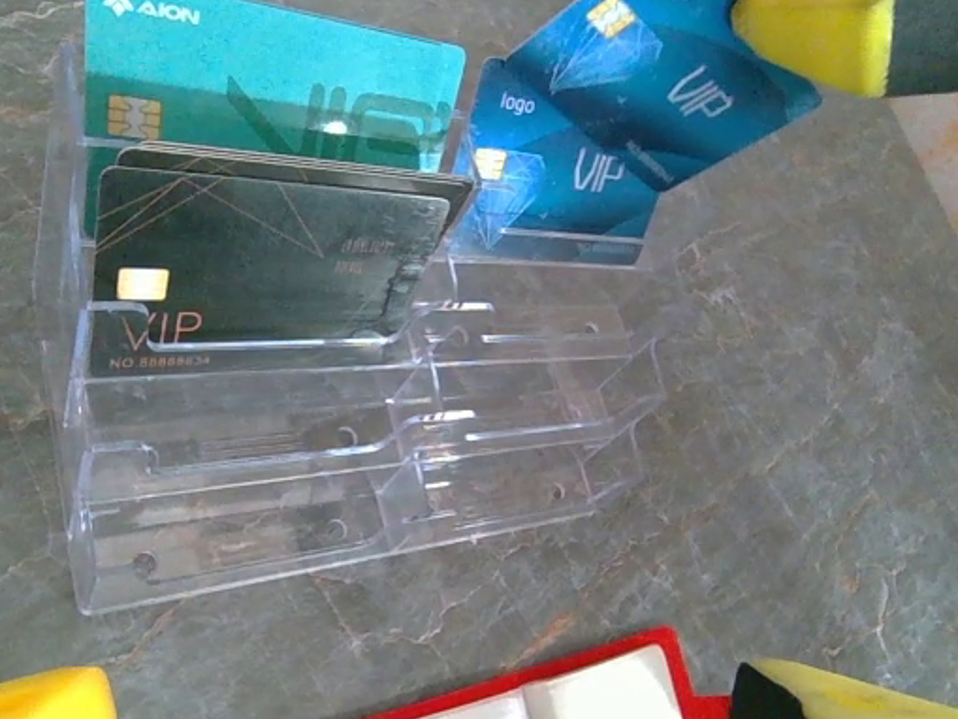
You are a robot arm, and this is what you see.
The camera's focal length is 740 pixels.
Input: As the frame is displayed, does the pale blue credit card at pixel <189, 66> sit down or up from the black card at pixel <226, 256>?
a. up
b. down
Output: a.
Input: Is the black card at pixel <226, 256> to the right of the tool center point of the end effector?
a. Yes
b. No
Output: b.
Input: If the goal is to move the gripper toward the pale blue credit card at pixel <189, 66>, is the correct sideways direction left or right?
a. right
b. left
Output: b.
